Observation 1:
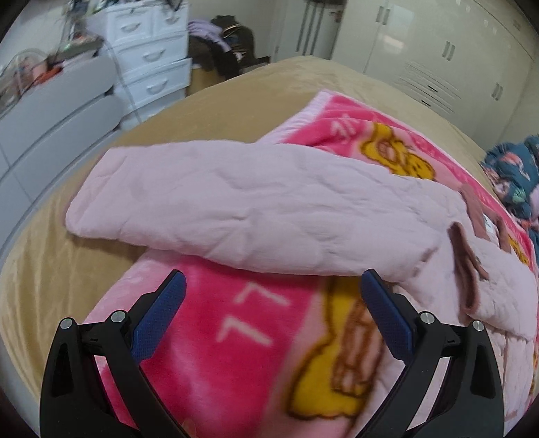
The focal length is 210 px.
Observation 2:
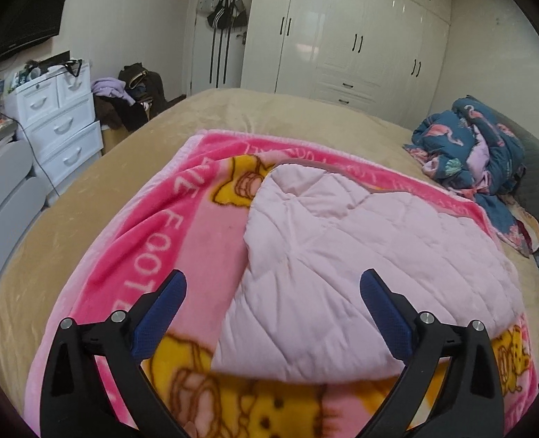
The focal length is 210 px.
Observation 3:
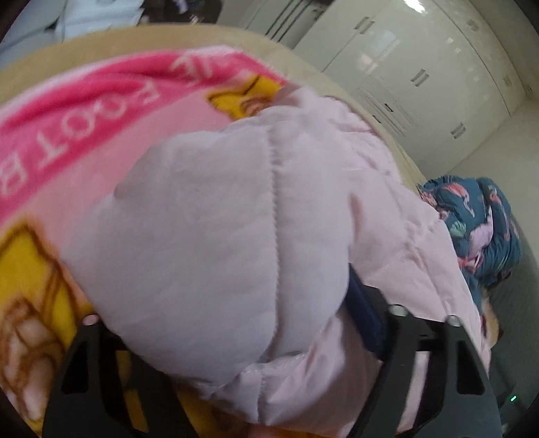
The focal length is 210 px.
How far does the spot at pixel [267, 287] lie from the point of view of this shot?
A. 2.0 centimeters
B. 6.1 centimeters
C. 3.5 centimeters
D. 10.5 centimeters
B
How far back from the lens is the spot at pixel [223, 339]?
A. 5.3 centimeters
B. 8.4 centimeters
A
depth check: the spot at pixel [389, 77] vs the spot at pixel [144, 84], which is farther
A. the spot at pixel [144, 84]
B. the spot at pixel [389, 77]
B
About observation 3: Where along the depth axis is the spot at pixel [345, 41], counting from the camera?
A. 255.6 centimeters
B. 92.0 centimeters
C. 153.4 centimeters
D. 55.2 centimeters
C
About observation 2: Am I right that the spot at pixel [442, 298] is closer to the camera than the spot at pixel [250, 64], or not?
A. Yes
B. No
A
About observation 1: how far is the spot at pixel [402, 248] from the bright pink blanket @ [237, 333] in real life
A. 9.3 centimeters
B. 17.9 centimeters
B
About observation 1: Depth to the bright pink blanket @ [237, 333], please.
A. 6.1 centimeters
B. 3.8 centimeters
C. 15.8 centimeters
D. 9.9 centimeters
C
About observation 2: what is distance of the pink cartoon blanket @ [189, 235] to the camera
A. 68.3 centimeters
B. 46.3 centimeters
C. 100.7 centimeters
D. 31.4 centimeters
D
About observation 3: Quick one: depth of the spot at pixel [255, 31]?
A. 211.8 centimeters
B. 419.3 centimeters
A
